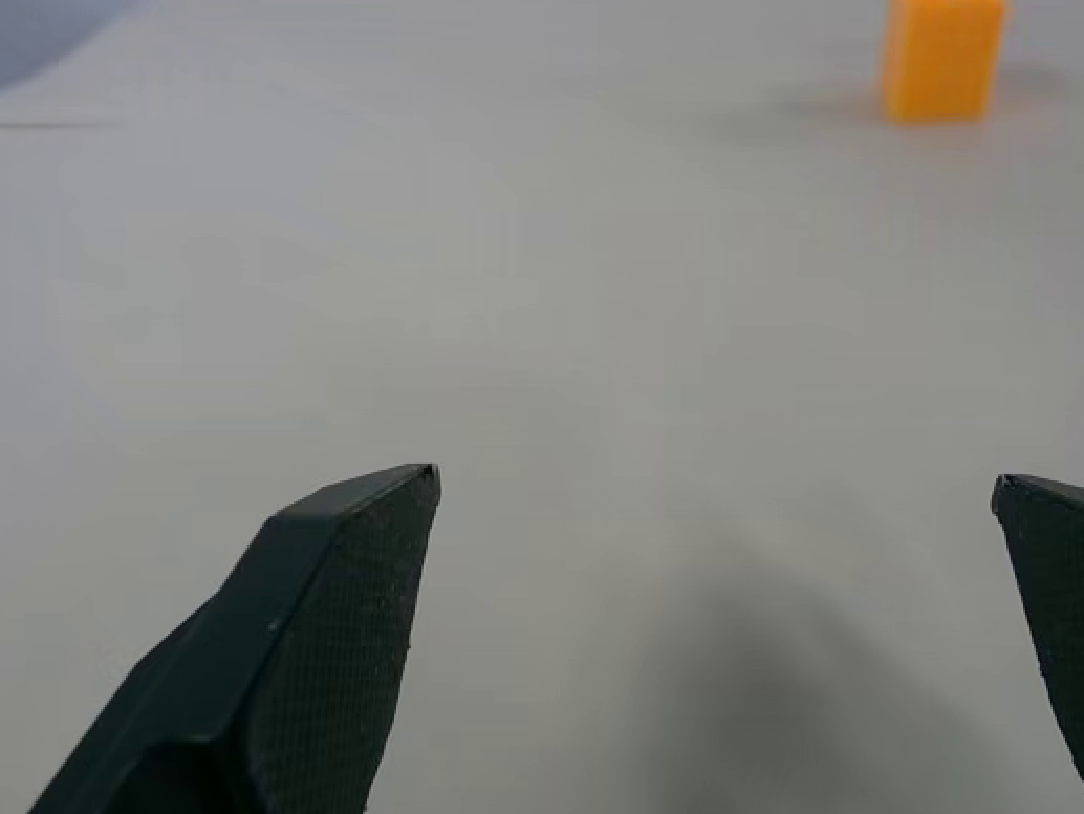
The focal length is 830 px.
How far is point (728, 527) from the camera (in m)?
0.146
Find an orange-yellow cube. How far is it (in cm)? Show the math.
Location: (944, 43)
Edge pixels: (883, 38), (998, 49)
Apparent size = √((998 - 883)² + (49 - 38)²) = 116 px
Actual size ≈ 3.7 cm
Depth = focal length · actual size / apparent size = 830 · 3.7 / 116 = 26.5 cm
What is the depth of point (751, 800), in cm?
11.2
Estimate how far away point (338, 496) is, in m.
0.086
